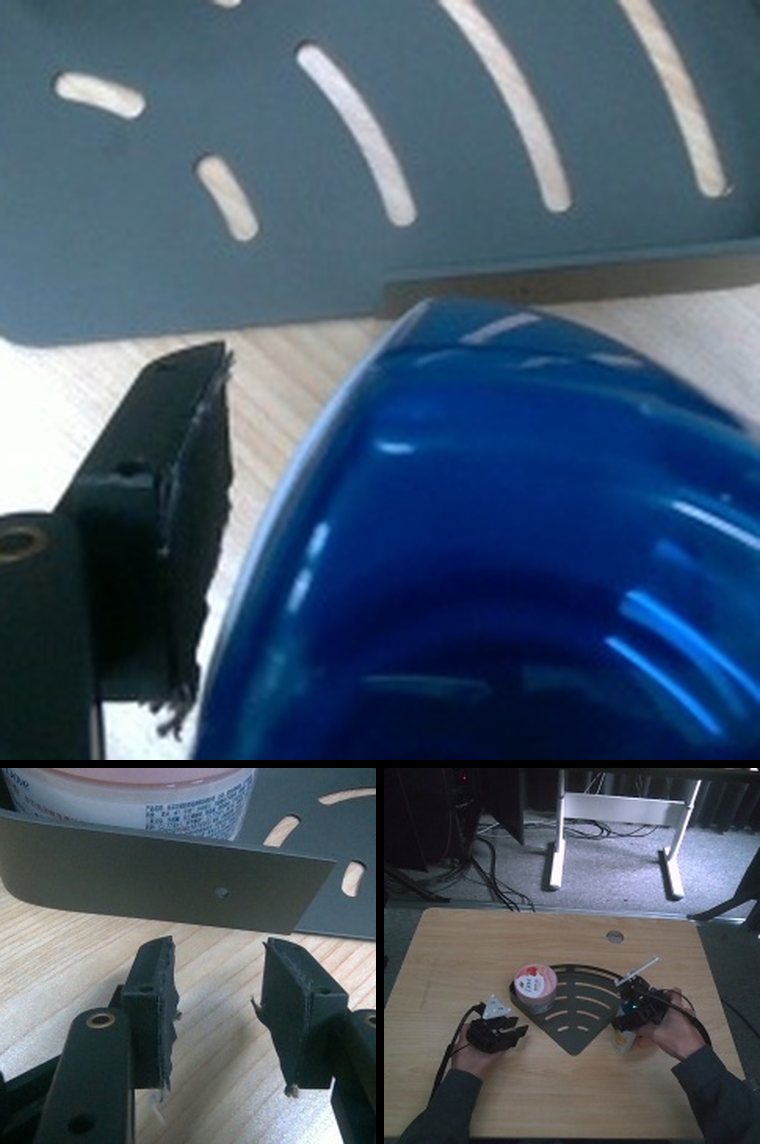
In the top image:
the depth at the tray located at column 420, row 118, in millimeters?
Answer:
Depth: 209 mm.
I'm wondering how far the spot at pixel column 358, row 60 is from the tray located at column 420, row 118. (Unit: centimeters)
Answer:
I get 2.3 cm.
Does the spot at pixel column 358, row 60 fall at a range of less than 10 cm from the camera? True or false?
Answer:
False.
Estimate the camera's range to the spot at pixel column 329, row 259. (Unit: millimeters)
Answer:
It's 203 mm away.
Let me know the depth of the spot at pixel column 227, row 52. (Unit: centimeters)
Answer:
Close to 20.8 cm.
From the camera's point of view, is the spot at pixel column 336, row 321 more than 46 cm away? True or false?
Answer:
False.
